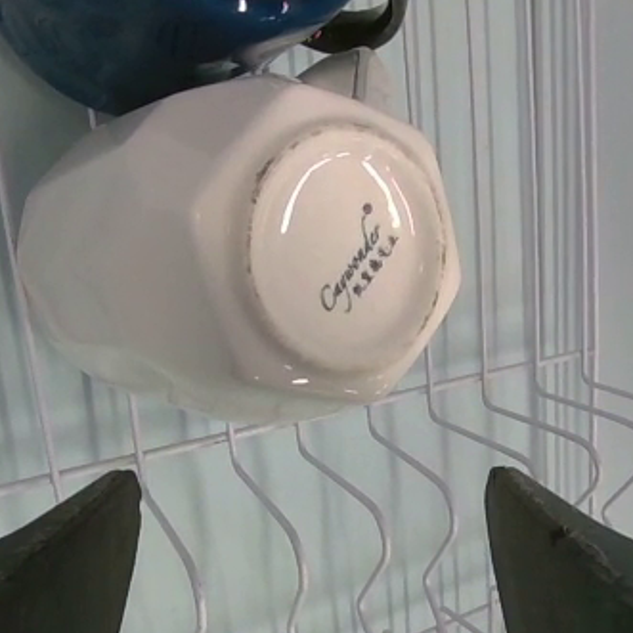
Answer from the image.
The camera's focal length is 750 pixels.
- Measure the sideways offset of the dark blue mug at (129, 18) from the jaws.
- 4.0 centimetres left or so.
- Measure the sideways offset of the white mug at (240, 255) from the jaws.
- 1.2 centimetres left or so.
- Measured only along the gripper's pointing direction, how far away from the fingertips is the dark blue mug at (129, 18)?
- Estimated 8.6 centimetres.
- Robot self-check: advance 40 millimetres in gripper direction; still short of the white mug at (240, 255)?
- No
